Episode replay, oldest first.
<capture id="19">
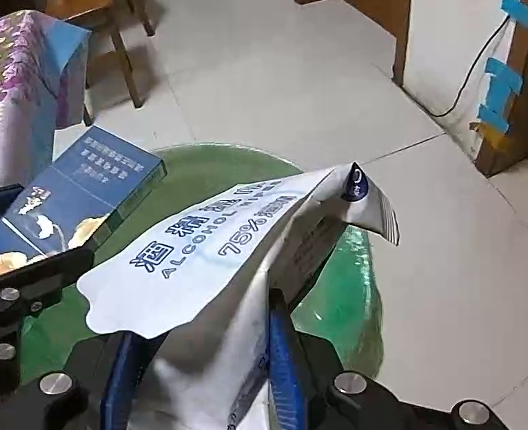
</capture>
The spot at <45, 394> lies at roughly 0.069 meters from the camera.
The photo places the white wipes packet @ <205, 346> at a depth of 0.107 meters.
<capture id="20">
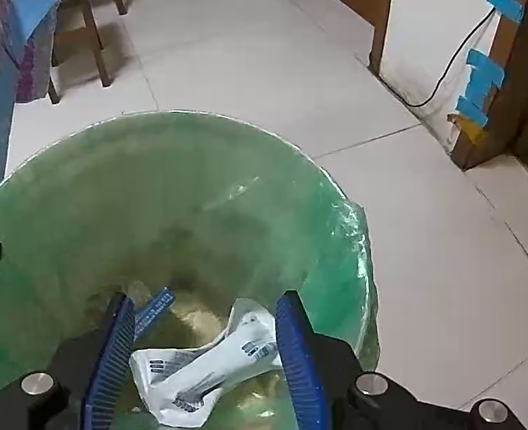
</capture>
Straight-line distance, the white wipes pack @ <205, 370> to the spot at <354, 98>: 1.288 meters.
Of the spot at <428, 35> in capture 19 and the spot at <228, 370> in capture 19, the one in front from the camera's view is the spot at <228, 370> in capture 19.
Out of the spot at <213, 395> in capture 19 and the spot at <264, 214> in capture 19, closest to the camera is the spot at <213, 395> in capture 19.
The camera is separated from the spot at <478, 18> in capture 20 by 0.936 meters.
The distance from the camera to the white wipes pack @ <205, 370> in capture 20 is 0.298 meters.
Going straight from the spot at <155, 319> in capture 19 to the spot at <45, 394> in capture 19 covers 0.042 meters.
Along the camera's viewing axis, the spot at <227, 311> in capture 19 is 0.112 meters out.
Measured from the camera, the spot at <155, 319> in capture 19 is 0.108 meters away.
